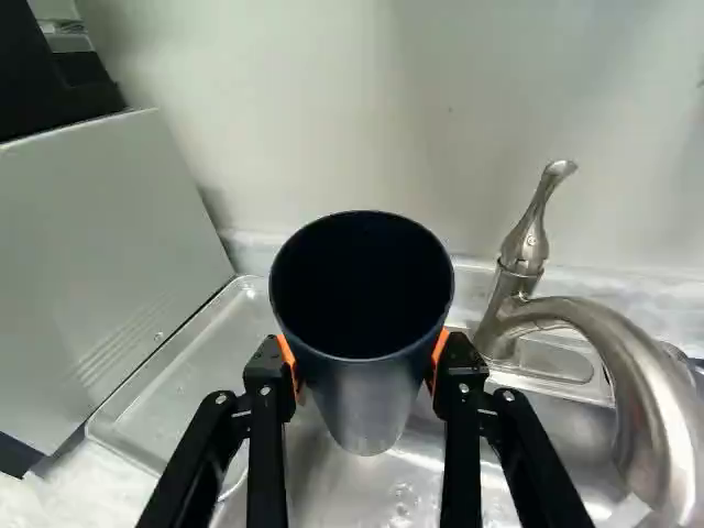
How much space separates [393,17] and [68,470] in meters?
0.643

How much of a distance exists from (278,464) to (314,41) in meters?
0.417

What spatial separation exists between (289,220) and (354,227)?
14.80 inches

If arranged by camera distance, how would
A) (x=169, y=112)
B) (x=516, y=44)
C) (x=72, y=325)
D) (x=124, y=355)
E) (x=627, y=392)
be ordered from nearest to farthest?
(x=627, y=392) < (x=516, y=44) < (x=72, y=325) < (x=124, y=355) < (x=169, y=112)

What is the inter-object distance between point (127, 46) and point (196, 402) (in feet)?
1.753

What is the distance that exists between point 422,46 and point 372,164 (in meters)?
0.144

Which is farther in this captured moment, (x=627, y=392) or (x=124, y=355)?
(x=124, y=355)

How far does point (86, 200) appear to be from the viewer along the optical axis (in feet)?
0.961

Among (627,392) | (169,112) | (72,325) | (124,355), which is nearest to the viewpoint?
(627,392)

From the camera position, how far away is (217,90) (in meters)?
0.385

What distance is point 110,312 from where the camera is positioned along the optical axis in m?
0.334

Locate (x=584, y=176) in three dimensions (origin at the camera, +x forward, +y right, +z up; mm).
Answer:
(323, 276, 123)

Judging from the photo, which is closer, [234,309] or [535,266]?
[535,266]

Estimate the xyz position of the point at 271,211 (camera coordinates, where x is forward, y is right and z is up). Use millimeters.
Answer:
(497, -171, 121)

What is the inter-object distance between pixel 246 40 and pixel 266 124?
0.099 metres

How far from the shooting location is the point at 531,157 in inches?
12.85

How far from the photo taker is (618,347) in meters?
0.162

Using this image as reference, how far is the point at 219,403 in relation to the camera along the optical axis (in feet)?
0.385

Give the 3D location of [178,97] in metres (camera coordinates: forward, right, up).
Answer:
(0.408, -0.288, 0.281)

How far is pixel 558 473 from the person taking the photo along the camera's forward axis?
0.088m

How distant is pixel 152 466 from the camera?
29.9cm

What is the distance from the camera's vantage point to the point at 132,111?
0.325m
